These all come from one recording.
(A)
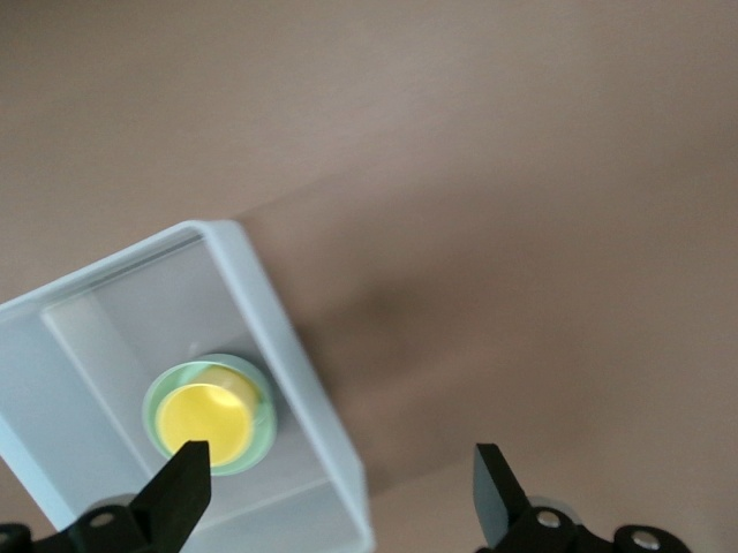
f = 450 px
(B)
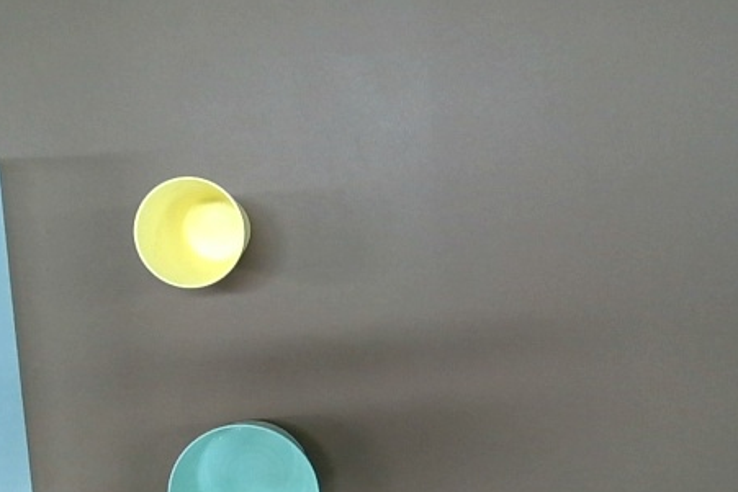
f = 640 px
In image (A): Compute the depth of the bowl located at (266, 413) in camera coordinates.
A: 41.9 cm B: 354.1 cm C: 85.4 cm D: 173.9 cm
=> A
